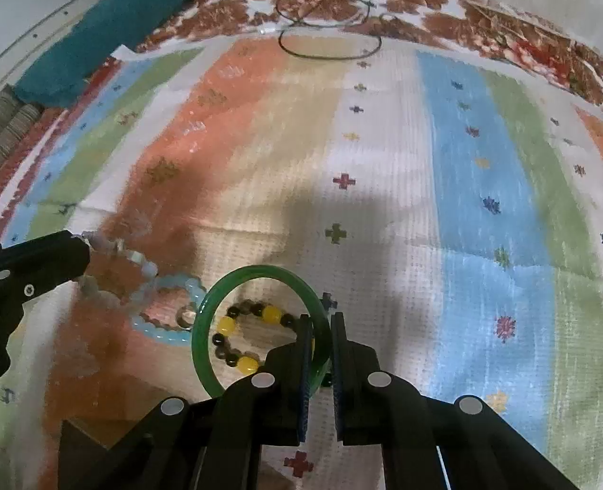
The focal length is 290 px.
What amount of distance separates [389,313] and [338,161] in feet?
0.489

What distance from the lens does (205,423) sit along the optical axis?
6.4 centimetres

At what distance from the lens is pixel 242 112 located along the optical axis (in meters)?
0.318

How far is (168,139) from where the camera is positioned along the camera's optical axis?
1.002 feet

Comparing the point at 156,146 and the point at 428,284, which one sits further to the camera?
the point at 156,146

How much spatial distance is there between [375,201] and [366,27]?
1.453 ft

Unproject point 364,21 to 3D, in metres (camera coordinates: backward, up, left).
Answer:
(-0.457, 0.458, -0.115)

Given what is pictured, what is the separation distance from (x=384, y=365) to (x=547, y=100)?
539mm

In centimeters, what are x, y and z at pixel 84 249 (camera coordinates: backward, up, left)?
(-10.8, -0.1, 10.0)

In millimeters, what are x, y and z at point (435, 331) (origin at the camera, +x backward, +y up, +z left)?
(-181, -60, -91)

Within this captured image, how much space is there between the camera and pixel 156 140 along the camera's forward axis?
30.7 cm

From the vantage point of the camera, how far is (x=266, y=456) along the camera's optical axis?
6.06 inches

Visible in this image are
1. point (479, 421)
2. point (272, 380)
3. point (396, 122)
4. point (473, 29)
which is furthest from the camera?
point (473, 29)

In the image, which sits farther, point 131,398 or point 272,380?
point 131,398

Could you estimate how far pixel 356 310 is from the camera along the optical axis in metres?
0.196

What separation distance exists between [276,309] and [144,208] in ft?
0.557

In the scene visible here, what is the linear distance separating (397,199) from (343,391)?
19.7cm

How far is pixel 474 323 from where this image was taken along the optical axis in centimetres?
17.9

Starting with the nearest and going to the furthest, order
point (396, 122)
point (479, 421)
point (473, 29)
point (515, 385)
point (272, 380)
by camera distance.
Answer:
point (479, 421)
point (272, 380)
point (515, 385)
point (396, 122)
point (473, 29)

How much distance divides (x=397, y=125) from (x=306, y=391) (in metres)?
0.292

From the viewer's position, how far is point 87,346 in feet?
0.613

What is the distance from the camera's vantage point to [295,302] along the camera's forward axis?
0.205m

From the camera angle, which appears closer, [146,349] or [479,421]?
[479,421]
